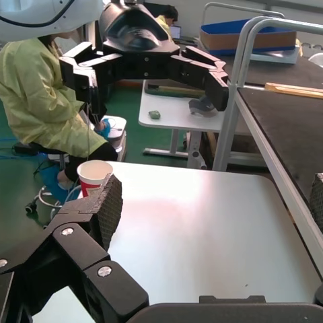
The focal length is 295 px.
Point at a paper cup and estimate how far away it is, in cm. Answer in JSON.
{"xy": [93, 176], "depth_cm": 69.7}
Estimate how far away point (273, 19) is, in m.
0.982
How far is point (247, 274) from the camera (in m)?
0.566
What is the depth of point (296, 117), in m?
0.827
